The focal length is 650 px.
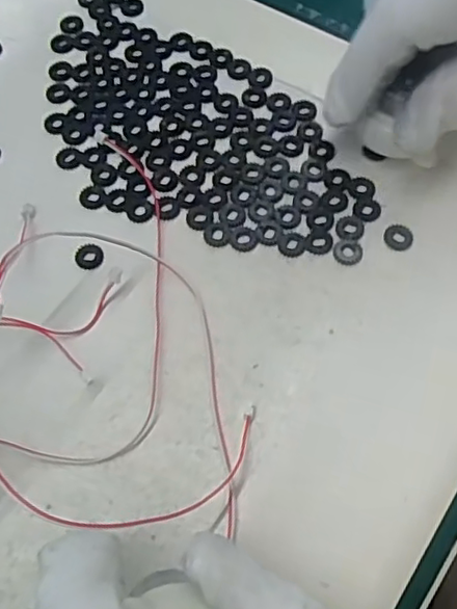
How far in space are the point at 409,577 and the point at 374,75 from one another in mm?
167

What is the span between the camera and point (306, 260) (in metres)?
0.243

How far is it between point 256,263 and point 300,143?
5.8 cm

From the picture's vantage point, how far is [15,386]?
22.9 cm

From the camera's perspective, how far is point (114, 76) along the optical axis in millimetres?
288

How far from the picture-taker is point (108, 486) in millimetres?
211

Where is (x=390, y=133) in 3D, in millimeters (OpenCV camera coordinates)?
(61, -65, 245)

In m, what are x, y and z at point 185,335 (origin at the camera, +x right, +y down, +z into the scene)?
(-0.016, 0.011, 0.234)

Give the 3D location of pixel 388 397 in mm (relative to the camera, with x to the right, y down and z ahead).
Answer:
(55, 32, 218)

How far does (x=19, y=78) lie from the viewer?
29.0 cm

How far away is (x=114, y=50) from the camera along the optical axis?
0.967ft

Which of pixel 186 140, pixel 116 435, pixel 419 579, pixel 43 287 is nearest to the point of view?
pixel 419 579

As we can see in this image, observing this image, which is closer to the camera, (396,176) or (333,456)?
(333,456)

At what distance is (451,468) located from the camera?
208 mm

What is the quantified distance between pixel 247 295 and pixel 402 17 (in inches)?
4.22

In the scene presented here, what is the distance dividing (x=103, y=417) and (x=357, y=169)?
13.8 centimetres

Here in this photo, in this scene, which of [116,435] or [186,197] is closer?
[116,435]

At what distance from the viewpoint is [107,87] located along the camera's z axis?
0.286 m

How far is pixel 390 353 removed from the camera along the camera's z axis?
0.738 feet

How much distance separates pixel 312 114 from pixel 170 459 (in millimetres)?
154

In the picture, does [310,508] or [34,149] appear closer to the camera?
[310,508]

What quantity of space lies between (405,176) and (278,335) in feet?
0.277

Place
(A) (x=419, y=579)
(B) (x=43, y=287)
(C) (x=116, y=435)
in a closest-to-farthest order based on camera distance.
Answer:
(A) (x=419, y=579) → (C) (x=116, y=435) → (B) (x=43, y=287)
